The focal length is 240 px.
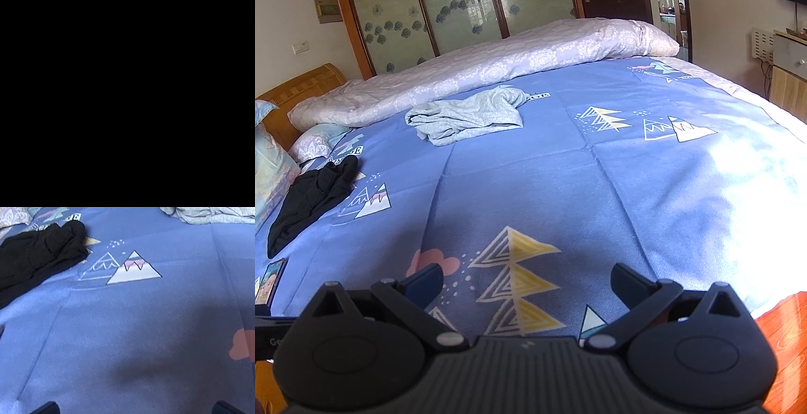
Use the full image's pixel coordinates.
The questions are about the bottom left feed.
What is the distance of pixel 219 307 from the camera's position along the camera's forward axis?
0.293 metres

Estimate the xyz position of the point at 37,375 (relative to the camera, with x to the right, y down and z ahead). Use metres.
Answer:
(-0.115, 0.079, 0.284)

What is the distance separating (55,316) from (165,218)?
35.8 cm

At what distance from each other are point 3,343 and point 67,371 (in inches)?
6.05

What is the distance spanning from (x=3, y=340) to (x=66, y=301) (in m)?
0.126

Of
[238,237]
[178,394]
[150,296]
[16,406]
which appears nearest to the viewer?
[178,394]

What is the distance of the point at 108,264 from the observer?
44.8cm

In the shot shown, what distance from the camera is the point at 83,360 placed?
11.22 inches

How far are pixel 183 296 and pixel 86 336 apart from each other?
0.466 feet

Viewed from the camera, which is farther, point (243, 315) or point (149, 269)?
point (149, 269)

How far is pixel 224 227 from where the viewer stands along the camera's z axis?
1.502ft

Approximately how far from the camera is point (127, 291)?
1.208ft

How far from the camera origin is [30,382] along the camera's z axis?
0.278 meters

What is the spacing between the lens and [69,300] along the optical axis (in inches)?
15.41

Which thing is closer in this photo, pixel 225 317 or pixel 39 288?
pixel 225 317

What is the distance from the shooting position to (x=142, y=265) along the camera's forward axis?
414 mm

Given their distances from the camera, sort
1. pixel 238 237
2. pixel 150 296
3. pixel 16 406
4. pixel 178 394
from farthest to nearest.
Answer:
1. pixel 238 237
2. pixel 150 296
3. pixel 16 406
4. pixel 178 394

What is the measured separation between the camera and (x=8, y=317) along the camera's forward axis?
40.5 cm

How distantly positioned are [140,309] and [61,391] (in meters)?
0.150

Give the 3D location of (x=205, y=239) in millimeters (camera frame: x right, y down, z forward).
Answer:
(146, -139, 431)

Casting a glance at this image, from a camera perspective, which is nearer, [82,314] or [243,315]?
[243,315]

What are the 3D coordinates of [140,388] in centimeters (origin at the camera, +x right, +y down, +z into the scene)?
(1.3, 7.9, 23.5)

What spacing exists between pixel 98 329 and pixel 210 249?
0.242m
